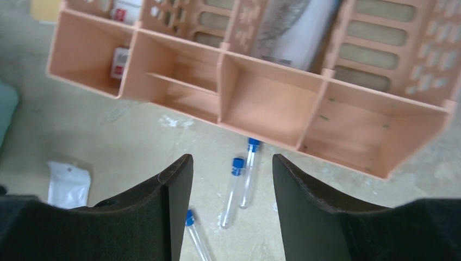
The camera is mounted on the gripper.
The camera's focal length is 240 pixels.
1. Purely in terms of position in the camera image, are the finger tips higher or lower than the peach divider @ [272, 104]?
lower
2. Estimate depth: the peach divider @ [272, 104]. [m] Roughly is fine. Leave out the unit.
0.24
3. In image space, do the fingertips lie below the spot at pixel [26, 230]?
no
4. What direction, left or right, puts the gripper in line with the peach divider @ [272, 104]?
right
